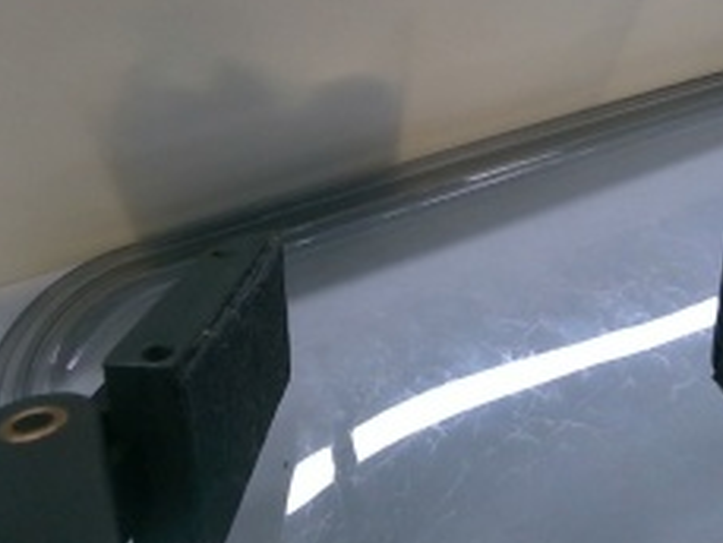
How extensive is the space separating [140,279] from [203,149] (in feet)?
0.102

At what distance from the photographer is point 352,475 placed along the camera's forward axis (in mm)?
122

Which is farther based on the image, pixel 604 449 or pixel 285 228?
pixel 285 228

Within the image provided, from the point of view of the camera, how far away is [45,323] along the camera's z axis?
0.443 ft

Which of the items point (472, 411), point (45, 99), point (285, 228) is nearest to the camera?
point (45, 99)

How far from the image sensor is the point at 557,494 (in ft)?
0.392

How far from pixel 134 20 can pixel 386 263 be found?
0.069 metres

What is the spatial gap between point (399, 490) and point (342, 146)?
6.9 cm

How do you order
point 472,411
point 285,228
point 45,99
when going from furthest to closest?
point 285,228
point 472,411
point 45,99

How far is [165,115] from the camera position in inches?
4.66

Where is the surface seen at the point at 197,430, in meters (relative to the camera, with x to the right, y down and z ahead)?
(-0.016, 0.015, 0.069)

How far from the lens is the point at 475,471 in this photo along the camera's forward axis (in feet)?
0.400

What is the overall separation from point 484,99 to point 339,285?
0.052 m

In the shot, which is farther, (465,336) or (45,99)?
(465,336)

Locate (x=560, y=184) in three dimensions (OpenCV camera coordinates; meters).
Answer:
(0.048, -0.021, 0.160)

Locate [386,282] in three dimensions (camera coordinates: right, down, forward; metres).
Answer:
(0.006, 0.002, 0.144)

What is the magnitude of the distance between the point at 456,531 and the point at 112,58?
0.093 meters

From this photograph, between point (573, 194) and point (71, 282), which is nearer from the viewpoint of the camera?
point (71, 282)

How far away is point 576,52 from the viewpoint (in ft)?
0.485

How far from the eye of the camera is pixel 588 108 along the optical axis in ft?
0.554

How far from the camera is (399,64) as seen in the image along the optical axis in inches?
5.11

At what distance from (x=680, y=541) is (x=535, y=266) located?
60 millimetres

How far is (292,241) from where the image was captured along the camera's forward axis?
0.149 m
